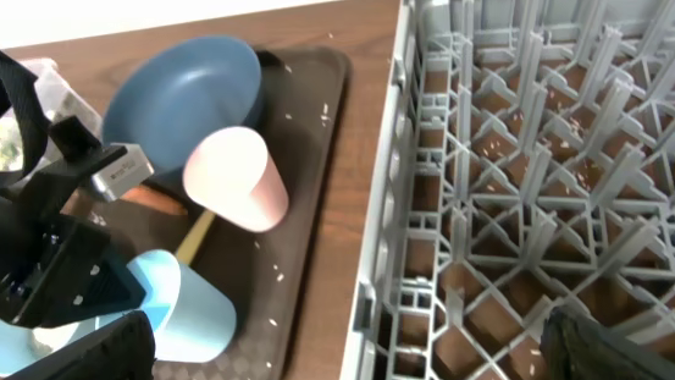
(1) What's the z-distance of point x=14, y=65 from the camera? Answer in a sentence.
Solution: I'd say 207 millimeters.
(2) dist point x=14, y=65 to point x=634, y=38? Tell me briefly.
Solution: 497 millimeters
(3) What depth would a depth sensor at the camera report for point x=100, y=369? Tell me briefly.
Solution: Approximately 76 millimeters.
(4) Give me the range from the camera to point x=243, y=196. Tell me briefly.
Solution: 321 millimeters or so.
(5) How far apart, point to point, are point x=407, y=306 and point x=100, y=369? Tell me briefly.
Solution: roughly 263 millimeters
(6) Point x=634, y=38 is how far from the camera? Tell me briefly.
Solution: About 383 millimeters from the camera.
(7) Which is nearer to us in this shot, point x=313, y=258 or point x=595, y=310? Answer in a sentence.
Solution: Point x=595, y=310 sits closer.
